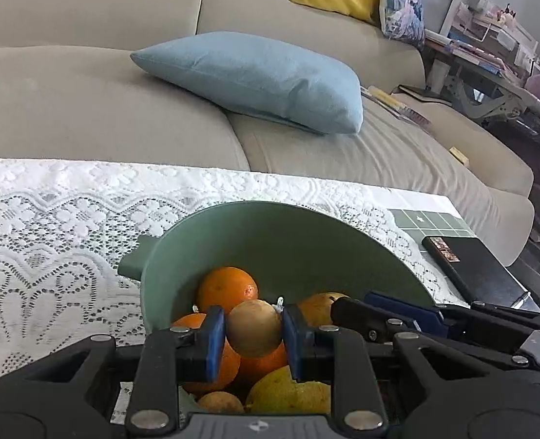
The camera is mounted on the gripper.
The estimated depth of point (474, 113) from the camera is 1.39 m.
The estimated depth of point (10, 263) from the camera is 0.25 m.
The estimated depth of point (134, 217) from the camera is 0.34 m.
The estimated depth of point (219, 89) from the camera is 0.64 m.
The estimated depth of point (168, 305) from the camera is 0.22 m.
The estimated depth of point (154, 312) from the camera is 0.19 m.
